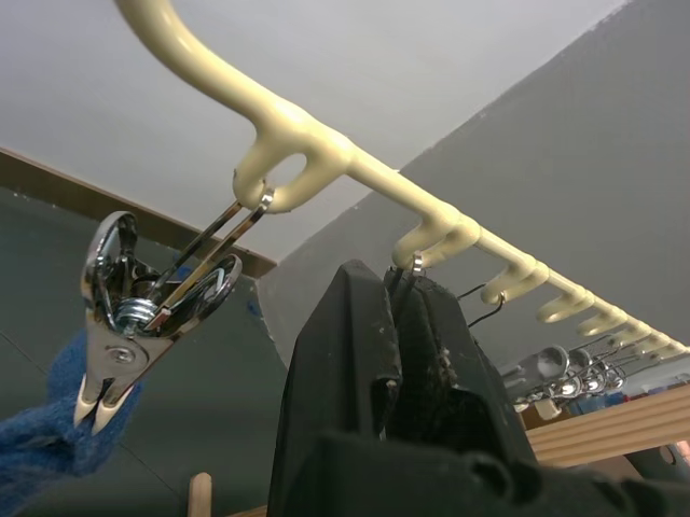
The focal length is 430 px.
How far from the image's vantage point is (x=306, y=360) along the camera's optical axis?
71 mm

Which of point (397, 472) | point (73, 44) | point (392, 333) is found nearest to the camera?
point (397, 472)

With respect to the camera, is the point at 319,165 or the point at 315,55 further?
the point at 315,55

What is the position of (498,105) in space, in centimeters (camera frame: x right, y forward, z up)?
(31.5, 85.2, 31.1)

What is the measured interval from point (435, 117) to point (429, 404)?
908 millimetres

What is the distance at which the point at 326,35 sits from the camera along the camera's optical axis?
69.8 centimetres

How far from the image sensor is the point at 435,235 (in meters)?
0.10

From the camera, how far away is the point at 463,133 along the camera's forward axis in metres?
0.91

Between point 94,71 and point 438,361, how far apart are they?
2.510 ft

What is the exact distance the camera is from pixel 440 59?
0.79 metres

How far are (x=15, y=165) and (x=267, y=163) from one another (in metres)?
0.87

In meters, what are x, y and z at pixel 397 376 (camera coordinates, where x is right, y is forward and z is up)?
(0.008, 0.064, -0.018)

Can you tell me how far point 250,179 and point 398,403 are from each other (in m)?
0.05

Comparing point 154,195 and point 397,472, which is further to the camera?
point 154,195

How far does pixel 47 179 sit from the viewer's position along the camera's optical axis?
0.77 metres

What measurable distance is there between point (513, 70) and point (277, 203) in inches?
36.57

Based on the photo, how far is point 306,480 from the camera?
49 mm

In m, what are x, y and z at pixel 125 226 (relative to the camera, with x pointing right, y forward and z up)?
(-0.074, 0.144, 0.011)

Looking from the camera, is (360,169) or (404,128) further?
(404,128)

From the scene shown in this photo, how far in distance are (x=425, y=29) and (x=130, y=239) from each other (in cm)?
74.3

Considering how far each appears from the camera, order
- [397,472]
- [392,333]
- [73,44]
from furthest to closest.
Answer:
[73,44]
[392,333]
[397,472]

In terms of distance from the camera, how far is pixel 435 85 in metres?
0.83

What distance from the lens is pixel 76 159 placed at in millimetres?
744
